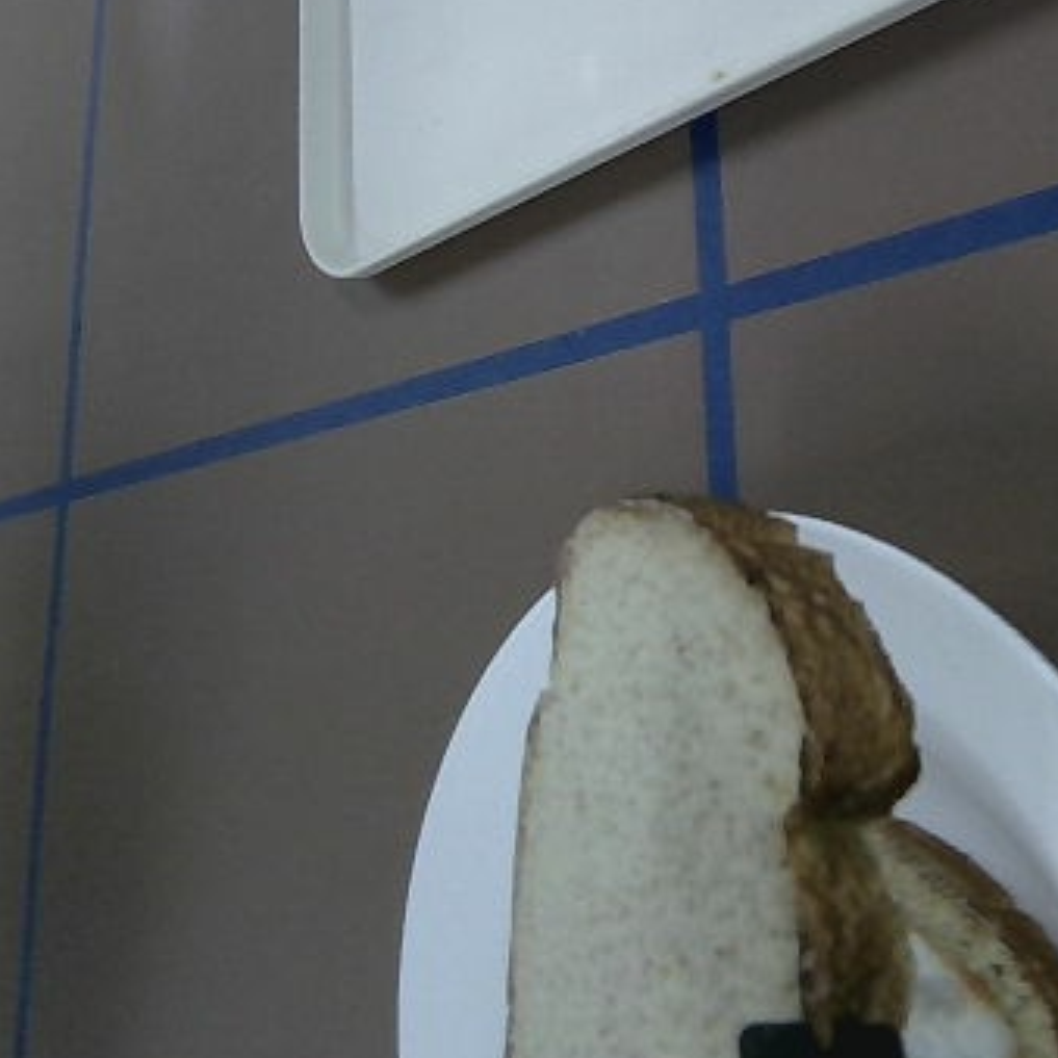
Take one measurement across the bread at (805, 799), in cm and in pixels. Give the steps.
Actual size ~ 5.4 cm
Endpoints: (805, 550), (805, 1022)
Apparent size = 1022 - 550 = 472 px
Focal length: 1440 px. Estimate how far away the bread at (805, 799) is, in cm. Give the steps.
Depth = focal length * actual size / apparent size = 1440 * 5.4 / 472 = 16.5 cm
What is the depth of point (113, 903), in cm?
55.1
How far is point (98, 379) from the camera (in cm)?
63.9
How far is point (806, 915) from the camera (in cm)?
14.5
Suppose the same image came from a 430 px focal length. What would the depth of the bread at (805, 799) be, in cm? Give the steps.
Depth = focal length * actual size / apparent size = 430 * 5.4 / 472 = 4.9 cm
